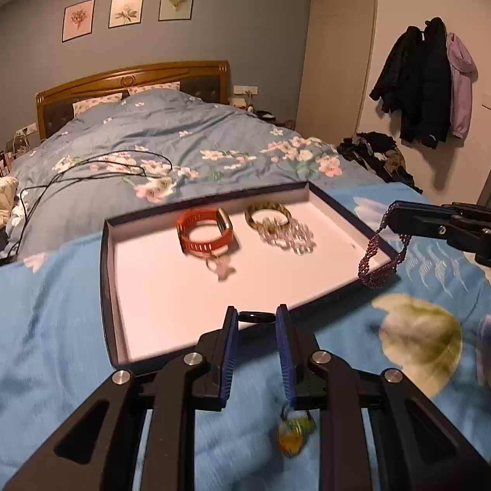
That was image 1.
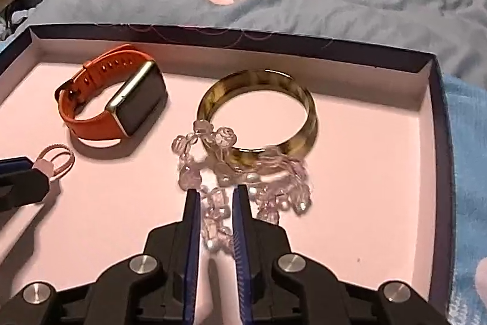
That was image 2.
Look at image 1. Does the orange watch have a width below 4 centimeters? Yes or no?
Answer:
no
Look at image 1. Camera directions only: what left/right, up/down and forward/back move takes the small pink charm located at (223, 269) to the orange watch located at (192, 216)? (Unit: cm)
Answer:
left 4.5 centimeters, up 6.0 centimeters, forward 5.0 centimeters
